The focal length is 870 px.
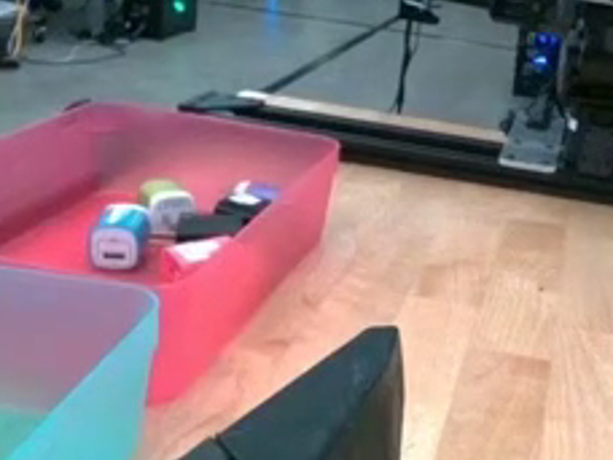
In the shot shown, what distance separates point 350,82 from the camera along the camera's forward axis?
3983 mm

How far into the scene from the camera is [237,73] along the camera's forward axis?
407.4 centimetres

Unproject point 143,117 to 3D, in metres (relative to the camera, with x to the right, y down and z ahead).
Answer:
(-0.114, -0.083, 0.672)

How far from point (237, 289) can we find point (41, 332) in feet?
0.350

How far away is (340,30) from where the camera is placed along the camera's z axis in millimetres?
4885

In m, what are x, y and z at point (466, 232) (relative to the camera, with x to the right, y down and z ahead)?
(0.122, 0.002, 0.656)

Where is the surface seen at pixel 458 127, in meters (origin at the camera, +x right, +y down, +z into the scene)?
(0.152, -0.102, 0.861)

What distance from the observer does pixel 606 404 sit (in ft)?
1.465

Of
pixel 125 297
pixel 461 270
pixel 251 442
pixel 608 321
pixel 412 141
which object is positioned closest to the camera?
pixel 251 442

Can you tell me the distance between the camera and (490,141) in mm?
813

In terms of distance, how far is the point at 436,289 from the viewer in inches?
22.35

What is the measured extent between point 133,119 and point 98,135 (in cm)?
2.8

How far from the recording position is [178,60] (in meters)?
4.356

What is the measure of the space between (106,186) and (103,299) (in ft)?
0.959

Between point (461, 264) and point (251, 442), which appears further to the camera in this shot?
point (461, 264)

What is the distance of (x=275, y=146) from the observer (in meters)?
0.636

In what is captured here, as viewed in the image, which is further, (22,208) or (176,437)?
(22,208)

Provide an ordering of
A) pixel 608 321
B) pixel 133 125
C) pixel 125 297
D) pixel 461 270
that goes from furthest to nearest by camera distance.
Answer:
pixel 133 125 > pixel 461 270 > pixel 608 321 > pixel 125 297

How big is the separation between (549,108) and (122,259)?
1.574 ft

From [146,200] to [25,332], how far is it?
0.202 meters

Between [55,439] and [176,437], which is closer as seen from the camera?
[55,439]

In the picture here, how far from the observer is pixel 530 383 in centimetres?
46.6

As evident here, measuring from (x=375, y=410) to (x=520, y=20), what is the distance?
1.717 feet
